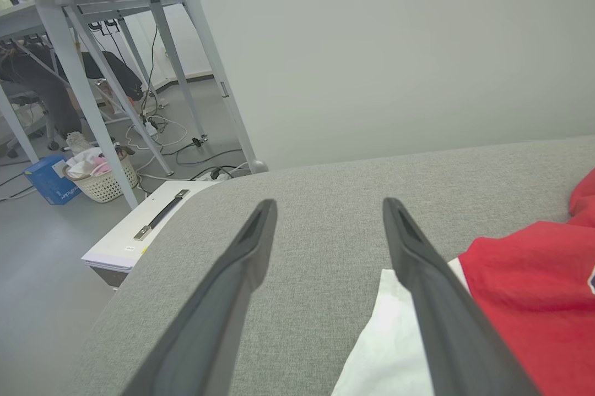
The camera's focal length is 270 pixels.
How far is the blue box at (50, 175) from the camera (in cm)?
119.8
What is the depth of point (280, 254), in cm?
28.8
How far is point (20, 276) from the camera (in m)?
0.920
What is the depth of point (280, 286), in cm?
25.6
